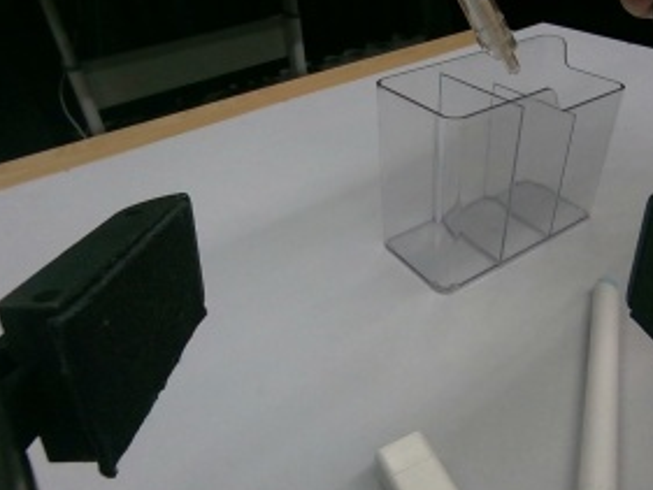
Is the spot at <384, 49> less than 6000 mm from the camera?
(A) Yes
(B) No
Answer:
(A) Yes
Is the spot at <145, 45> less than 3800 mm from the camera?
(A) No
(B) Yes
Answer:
(B) Yes
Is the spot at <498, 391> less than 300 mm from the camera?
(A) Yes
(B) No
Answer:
(A) Yes
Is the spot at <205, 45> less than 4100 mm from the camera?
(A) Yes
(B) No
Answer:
(A) Yes
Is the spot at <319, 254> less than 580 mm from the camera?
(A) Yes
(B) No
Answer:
(A) Yes
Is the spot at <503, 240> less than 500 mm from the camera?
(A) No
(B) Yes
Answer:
(B) Yes
